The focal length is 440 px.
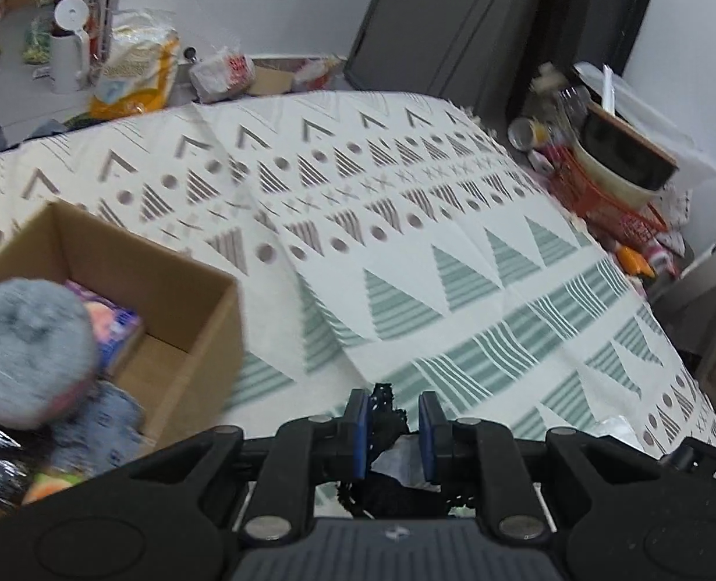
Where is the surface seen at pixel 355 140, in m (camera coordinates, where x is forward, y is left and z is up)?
(0.488, 0.004, 0.176)

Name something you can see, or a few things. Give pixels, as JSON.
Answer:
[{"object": "grey fluffy ball", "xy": [22, 355]}]

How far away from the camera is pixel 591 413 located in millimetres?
337

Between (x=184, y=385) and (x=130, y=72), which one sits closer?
(x=184, y=385)

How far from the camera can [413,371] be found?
12.20 inches

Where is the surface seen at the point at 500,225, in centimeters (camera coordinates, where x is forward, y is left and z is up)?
(47.2, -16.2, 7.5)

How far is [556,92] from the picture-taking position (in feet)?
2.074

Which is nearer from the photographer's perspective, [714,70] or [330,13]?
[714,70]

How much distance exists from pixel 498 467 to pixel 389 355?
0.238m

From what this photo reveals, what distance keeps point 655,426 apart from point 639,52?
0.831 m

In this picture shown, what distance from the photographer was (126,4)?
0.894 metres

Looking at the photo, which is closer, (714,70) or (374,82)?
(714,70)

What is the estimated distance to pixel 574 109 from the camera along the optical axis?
24.43 inches

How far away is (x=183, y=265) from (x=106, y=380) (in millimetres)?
94

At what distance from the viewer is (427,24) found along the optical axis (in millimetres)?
1193

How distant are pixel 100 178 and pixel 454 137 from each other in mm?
446

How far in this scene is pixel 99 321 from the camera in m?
0.250

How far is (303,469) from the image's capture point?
0.079 metres
